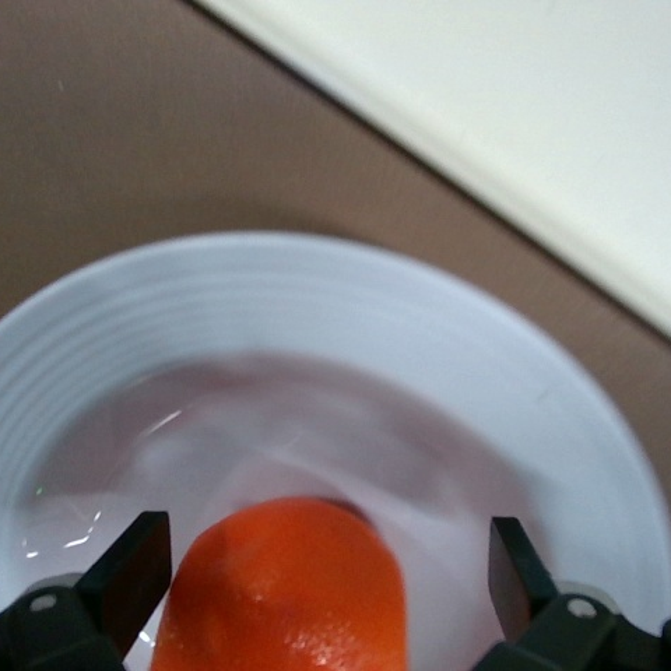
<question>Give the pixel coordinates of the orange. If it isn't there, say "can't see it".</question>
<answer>x=284, y=586</answer>
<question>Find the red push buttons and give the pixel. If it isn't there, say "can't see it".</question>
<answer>can't see it</answer>
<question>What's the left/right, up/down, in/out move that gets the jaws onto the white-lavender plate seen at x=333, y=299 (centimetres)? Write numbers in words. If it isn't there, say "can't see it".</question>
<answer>right zero centimetres, then up seven centimetres, then back two centimetres</answer>
